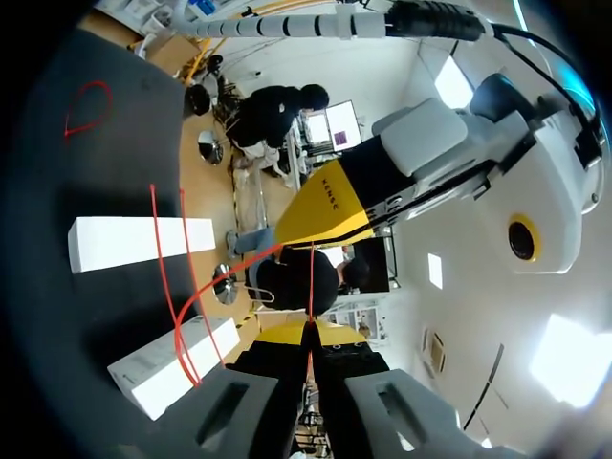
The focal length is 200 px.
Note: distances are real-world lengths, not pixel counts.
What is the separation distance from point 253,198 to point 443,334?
386.9 cm

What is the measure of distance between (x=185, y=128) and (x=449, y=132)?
6.261 feet

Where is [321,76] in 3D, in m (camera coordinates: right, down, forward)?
(0.152, -2.286, 2.262)

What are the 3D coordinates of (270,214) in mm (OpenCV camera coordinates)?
(-637, -297, 3075)

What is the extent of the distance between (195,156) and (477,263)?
318.2cm

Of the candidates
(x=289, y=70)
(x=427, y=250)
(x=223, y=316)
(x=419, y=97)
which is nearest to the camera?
(x=223, y=316)

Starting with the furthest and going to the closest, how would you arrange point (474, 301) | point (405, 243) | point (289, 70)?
point (405, 243), point (289, 70), point (474, 301)

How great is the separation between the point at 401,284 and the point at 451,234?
3110 millimetres

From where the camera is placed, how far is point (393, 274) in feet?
18.64

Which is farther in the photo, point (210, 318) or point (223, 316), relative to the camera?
point (223, 316)

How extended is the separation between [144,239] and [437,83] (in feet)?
9.62

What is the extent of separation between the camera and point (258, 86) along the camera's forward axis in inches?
88.06

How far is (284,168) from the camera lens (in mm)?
3193

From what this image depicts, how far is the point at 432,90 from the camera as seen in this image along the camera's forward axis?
1.84 metres

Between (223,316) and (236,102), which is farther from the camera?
(236,102)

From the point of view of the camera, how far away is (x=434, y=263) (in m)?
3.17

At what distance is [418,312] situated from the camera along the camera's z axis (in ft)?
13.72

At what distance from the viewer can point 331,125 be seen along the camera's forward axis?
215.1 centimetres

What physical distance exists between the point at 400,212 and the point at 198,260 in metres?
1.60

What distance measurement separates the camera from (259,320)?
2118mm

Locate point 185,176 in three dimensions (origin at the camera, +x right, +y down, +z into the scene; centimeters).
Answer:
(-100.1, -45.9, 134.1)

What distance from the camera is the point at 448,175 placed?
6.5 cm

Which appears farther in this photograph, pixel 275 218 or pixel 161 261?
pixel 275 218
